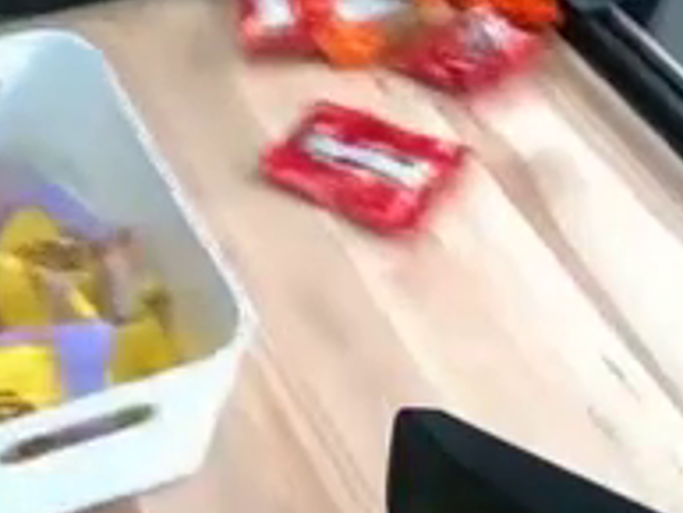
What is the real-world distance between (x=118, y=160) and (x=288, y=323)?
4.03 inches

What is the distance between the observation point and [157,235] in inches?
18.01

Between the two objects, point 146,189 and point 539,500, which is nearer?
point 539,500

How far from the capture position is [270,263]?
530mm

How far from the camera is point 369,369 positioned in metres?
0.498

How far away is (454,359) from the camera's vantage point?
51.0 cm

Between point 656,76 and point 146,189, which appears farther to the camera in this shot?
point 656,76

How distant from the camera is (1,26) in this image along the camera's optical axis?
0.619 meters

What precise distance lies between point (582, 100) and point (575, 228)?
9.4cm

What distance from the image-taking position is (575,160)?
0.605 meters

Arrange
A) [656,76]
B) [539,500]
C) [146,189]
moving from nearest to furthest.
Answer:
1. [539,500]
2. [146,189]
3. [656,76]

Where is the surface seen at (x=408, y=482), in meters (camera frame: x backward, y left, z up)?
(-0.106, -0.005, -0.020)

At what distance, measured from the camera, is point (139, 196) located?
46.7cm

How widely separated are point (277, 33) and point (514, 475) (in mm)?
553

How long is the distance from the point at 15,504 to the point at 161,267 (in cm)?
11.2

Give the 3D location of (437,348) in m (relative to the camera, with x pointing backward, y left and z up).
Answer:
(-0.511, -0.037, -0.039)

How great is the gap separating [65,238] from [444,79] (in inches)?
9.33

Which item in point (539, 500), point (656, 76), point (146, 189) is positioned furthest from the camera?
point (656, 76)

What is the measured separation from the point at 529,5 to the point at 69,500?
0.377 meters

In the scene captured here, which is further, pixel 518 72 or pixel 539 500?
pixel 518 72

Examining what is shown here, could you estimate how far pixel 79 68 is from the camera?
48.7 cm

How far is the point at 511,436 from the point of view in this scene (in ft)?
1.600

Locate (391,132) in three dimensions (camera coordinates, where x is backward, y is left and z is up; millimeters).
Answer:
(-585, -20, 61)
